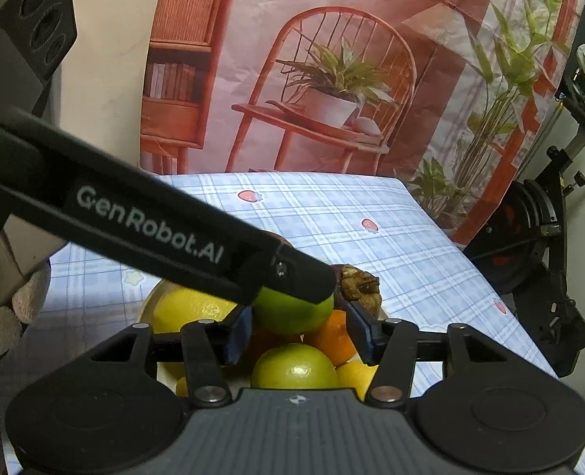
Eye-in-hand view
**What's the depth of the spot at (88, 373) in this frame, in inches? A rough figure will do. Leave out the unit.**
2

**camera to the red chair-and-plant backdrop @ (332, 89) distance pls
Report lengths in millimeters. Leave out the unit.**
713

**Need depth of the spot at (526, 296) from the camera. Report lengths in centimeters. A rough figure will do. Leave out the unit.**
82

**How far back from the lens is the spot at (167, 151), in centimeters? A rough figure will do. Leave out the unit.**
81

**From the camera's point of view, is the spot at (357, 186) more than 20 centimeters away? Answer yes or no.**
yes

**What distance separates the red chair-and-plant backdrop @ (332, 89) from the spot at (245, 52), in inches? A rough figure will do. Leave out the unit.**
10

